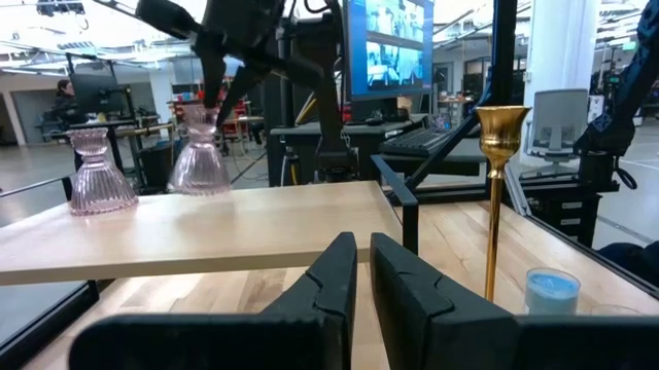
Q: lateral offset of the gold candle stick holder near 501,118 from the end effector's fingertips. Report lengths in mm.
109mm to the right
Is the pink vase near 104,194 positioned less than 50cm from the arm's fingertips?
Yes
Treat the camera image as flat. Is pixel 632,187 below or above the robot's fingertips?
Above
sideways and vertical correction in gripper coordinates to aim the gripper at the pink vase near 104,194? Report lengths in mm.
276mm to the left, 82mm down
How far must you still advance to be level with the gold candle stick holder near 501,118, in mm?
141mm
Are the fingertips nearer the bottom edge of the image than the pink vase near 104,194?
Yes
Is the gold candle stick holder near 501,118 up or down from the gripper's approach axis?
Up
